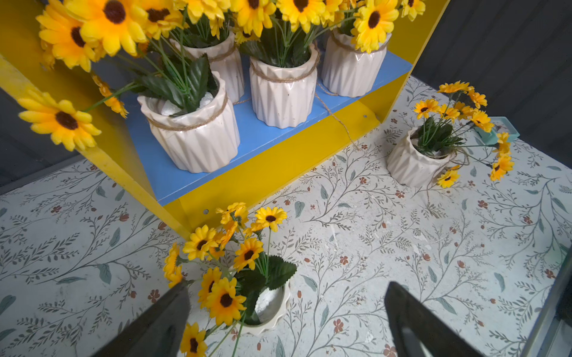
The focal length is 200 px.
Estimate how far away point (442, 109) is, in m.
0.337
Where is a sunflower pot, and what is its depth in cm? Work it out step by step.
Position in the image: (197, 136)
Edges: (157, 139), (234, 114)
Size in the image = sqrt((234 - 157)**2 + (139 - 114)**2) = 81 px
Actual size ~ 8.2 cm
Depth = focal length * actual size / size in the image = 200 * 8.2 / 81 = 20.2 cm
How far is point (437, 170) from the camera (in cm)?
37.2
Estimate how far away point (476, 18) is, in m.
0.511
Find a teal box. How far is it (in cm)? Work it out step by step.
Position in the image: (503, 127)
Edges: (483, 142), (510, 122)
Size in the image = sqrt((510 - 483)**2 + (142 - 122)**2) = 34 px
Actual size ~ 7.7 cm
Depth = focal length * actual size / size in the image = 200 * 7.7 / 34 = 45.3 cm
